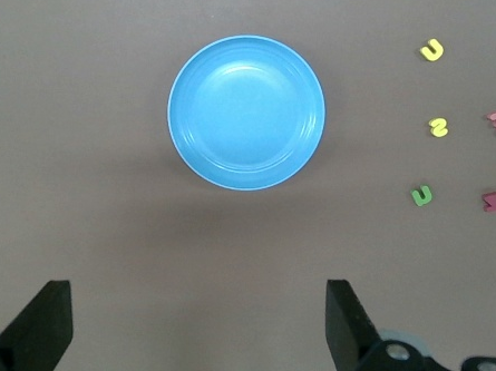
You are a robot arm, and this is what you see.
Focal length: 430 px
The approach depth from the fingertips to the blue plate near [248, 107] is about 40.5 centimetres.
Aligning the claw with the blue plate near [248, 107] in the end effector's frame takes 3.6 centimetres right and 5.1 centimetres up.
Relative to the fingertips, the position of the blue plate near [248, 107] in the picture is higher.
